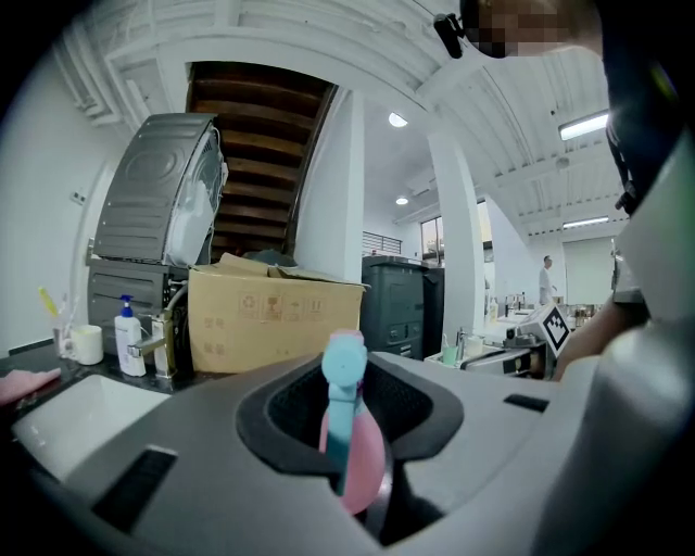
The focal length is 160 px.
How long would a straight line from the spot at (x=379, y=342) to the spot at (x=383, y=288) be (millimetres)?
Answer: 339 mm.
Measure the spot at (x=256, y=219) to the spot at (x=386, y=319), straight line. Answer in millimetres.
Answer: 1999 mm.
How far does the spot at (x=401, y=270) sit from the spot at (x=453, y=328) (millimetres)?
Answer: 592 mm.
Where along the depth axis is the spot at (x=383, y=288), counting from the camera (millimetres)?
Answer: 1013 mm.
